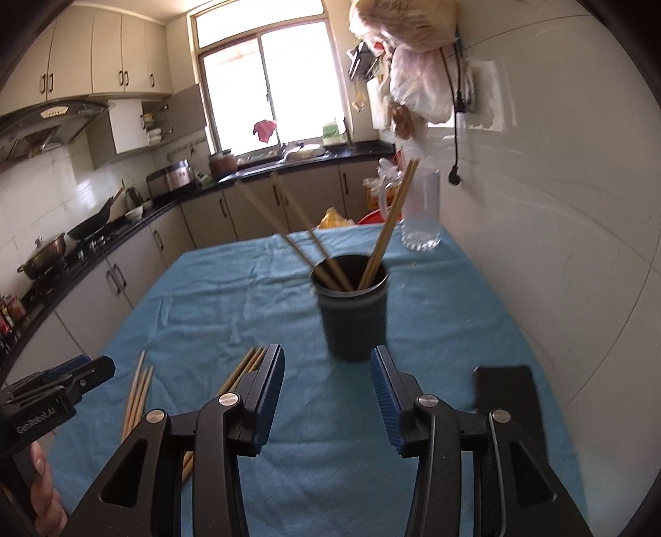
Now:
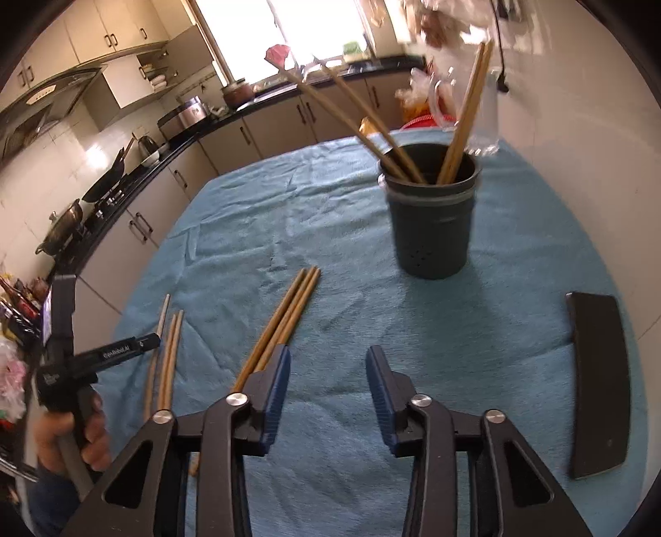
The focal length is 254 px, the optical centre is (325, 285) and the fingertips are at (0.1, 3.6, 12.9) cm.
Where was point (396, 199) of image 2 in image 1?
[320, 303]
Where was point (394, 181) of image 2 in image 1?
[322, 288]
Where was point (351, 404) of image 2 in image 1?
[281, 450]
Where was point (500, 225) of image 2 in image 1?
[423, 315]
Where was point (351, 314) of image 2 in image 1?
[286, 385]
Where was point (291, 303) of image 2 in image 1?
[241, 373]
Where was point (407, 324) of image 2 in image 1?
[328, 396]
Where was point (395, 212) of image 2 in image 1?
[324, 310]
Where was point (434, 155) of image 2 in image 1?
[358, 264]
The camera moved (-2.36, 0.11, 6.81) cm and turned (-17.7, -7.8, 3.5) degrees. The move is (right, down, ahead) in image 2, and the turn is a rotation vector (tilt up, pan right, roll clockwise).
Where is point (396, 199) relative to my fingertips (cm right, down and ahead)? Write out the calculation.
Match in image 1: (320, 303)
Lens distortion: too large to triangulate
Estimated depth ≈ 16.9 cm
Right of the camera ≈ 5.0 cm
Down from the camera ≈ -6.2 cm
From the fingertips = (right, down, depth) - fingertips = (5.0, -6.2, 16.9) - (0.1, 3.6, 12.9) = (4.9, -9.8, 4.0) cm
Between the fingers? no
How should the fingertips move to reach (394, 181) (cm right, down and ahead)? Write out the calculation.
Match in image 1: (322, 288)
Lens distortion: too large to triangulate
Estimated depth ≈ 15.9 cm
Right of the camera ≈ 4.7 cm
Down from the camera ≈ -7.1 cm
From the fingertips = (right, down, depth) - fingertips = (4.7, -7.1, 15.9) - (0.1, 3.6, 12.9) = (4.6, -10.7, 3.0) cm
Between the fingers? no
